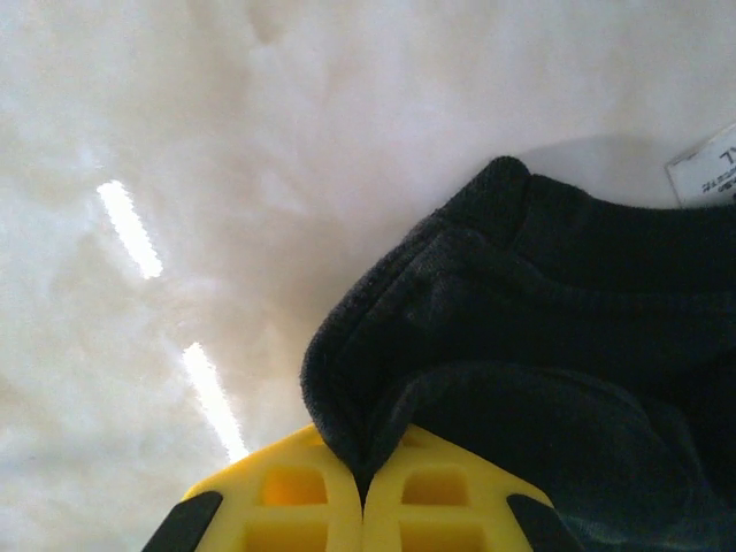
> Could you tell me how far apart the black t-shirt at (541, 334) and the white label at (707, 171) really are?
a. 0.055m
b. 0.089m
a
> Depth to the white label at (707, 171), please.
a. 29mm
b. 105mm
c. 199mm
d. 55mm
b
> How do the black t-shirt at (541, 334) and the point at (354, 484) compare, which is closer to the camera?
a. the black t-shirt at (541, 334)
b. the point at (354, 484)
b
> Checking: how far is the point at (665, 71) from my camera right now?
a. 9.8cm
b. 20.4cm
a
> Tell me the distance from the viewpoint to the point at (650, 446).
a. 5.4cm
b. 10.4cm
b
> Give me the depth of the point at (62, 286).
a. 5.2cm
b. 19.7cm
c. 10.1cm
c
